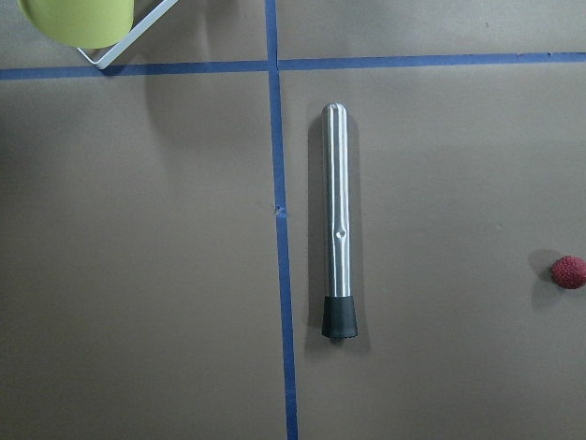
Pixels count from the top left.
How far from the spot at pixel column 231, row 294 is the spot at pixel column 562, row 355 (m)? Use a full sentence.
A straight line from the spot at pixel column 562, row 355 to the spot at pixel column 231, row 294 would be 0.319 metres long.
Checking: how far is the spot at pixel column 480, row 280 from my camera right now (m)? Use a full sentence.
The distance between the camera and the spot at pixel column 480, row 280 comes out to 0.409 metres.
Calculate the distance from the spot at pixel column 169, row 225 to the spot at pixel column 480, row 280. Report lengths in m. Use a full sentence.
As the crow flies, the spot at pixel column 169, row 225 to the spot at pixel column 480, row 280 is 0.292 metres.
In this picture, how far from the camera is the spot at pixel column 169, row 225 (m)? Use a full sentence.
Looking through the camera, the spot at pixel column 169, row 225 is about 0.392 metres away.
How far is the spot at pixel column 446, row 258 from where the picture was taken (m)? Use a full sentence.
The spot at pixel column 446, row 258 has a depth from the camera of 0.408 metres.
